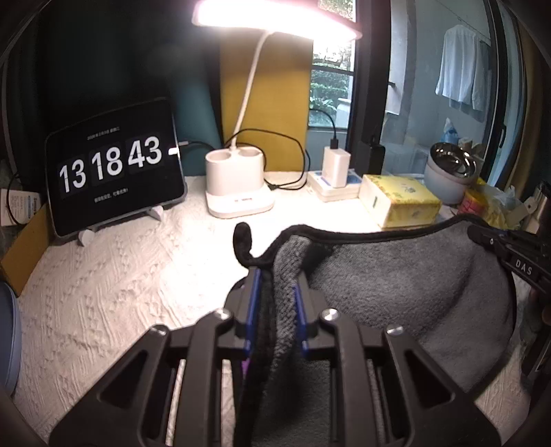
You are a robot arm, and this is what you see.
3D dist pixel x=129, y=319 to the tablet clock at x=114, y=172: 22.3 centimetres
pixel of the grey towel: x=406, y=289
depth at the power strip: 33.5 centimetres
